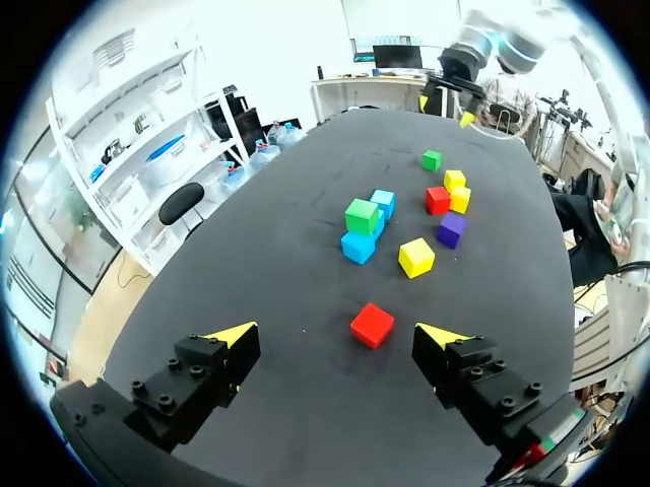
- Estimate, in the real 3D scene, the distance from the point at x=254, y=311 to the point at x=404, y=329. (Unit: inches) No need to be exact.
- 7in
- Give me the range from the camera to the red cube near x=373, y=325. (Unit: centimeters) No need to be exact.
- 18cm
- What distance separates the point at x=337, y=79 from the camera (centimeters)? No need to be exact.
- 212cm
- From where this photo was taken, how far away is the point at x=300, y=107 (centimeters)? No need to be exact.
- 245cm
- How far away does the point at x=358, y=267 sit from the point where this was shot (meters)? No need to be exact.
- 0.26m
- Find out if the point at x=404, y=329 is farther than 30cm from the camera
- no
